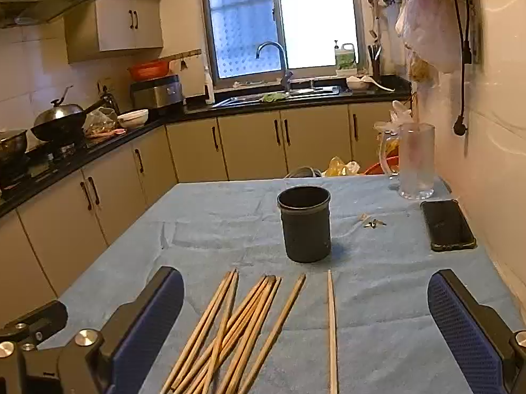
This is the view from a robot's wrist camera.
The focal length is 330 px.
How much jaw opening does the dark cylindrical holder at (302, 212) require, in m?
0.071 metres

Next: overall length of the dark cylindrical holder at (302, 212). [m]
0.125 metres

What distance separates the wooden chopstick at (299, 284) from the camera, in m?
0.452 metres

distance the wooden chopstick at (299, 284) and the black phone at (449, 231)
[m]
0.276 metres

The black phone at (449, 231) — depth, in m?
0.523 metres

